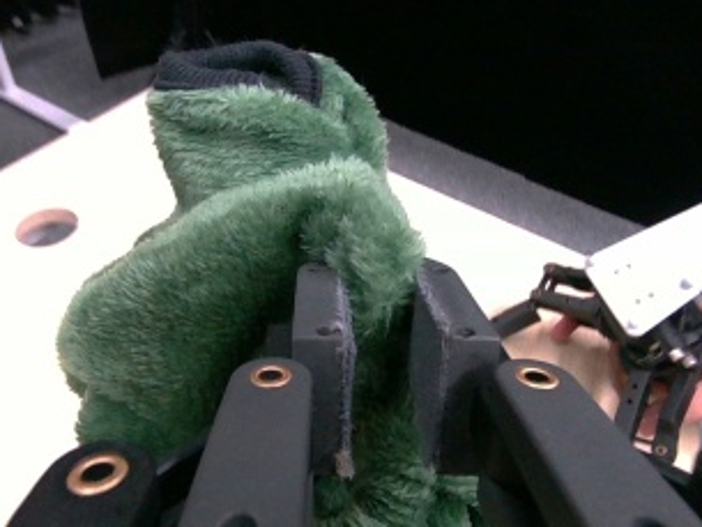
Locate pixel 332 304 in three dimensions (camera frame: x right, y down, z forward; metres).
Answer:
(-0.003, 0.007, 0.087)

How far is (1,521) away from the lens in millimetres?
260

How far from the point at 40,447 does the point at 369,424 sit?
0.273 metres

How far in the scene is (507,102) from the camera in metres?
1.223

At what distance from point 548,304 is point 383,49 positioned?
107.3cm

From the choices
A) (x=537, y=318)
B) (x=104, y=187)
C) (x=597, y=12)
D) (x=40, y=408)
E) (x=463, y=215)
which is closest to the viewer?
(x=40, y=408)

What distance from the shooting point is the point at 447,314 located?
85mm

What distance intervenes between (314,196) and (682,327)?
0.929 feet

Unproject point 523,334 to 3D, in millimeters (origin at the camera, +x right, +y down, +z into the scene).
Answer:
(140, 58, 411)

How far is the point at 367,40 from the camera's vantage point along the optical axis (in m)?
1.280

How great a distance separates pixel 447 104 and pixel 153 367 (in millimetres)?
1291

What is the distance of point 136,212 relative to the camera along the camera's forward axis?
433 mm

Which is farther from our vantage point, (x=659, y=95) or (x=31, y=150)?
(x=31, y=150)

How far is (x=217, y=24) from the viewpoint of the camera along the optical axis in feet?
4.778

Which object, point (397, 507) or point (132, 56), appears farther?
point (132, 56)

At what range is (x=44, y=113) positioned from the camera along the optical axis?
60.85 inches

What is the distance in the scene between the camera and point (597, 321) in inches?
13.91

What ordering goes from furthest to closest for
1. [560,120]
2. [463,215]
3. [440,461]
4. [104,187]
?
1. [560,120]
2. [463,215]
3. [104,187]
4. [440,461]

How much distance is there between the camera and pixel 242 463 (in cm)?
5.5

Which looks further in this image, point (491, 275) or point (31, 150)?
point (31, 150)

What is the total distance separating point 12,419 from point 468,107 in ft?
3.955

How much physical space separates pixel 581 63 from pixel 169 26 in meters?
1.134

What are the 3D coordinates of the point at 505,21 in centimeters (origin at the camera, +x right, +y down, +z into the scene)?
(33.8, -53.3, 111.6)
